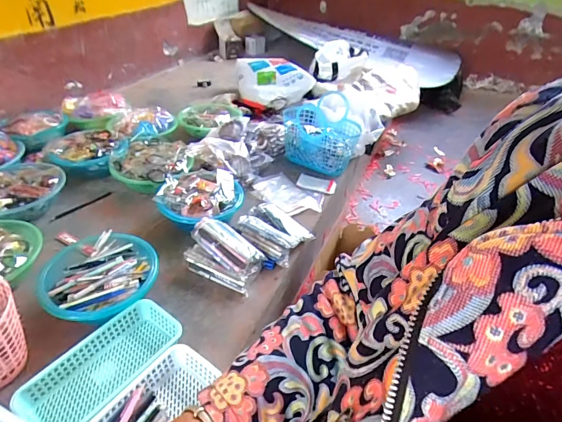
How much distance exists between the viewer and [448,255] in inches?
8.76

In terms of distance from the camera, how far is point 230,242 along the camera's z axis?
2.799 ft

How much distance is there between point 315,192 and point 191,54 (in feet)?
5.524

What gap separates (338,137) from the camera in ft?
3.920

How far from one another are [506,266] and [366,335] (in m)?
0.136

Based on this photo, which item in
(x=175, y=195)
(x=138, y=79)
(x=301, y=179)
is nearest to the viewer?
(x=175, y=195)

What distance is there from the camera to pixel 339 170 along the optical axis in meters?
1.258

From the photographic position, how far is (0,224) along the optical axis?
875 millimetres

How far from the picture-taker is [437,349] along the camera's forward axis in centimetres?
15.5

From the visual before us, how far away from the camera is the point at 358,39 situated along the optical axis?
2333 millimetres

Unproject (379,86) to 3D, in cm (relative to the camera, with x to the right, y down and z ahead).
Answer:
(46.2, -58.7, 174.2)

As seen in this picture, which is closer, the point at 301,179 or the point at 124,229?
the point at 124,229

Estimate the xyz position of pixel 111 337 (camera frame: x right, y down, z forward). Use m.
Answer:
(-0.327, 0.245, 0.716)

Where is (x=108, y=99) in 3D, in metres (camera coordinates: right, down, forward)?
(-0.661, -0.425, 1.416)

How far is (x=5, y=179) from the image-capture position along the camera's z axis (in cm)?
101.0

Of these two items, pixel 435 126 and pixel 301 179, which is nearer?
pixel 301 179

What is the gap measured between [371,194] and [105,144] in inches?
39.34

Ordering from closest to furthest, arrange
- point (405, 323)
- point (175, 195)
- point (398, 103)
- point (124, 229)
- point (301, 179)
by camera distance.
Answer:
point (405, 323), point (175, 195), point (124, 229), point (301, 179), point (398, 103)

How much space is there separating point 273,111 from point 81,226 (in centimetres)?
91.5

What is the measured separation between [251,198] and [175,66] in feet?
4.991

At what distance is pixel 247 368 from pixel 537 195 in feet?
0.823

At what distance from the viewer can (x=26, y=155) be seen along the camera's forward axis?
125.5 centimetres
